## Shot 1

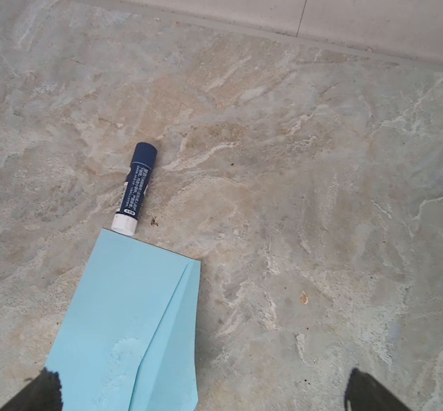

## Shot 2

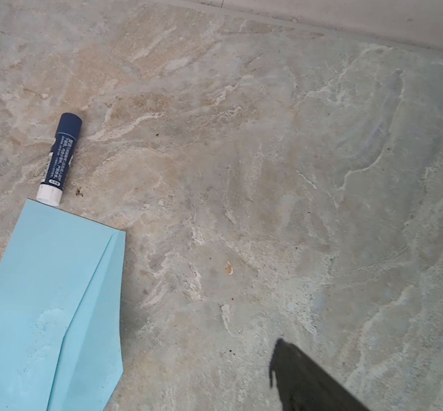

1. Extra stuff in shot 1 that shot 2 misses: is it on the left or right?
Left
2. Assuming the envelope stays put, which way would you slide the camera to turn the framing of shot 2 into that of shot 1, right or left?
Left
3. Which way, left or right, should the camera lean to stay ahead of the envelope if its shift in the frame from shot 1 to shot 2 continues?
Left
